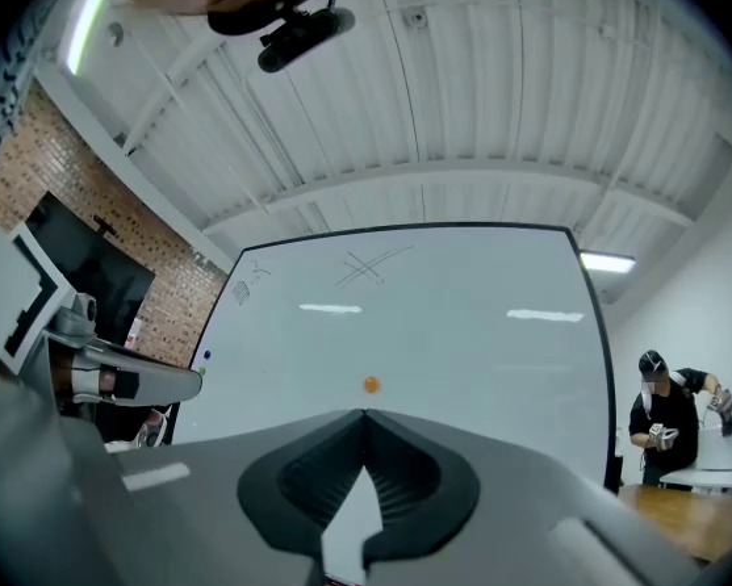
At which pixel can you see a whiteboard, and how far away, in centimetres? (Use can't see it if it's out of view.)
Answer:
482,348, 34.6 centimetres
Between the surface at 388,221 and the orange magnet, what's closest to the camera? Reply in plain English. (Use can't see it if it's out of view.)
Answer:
Of the two, the surface at 388,221 and the orange magnet, the one nearest the camera is the orange magnet.
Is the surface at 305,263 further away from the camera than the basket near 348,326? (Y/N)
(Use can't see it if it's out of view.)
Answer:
can't see it
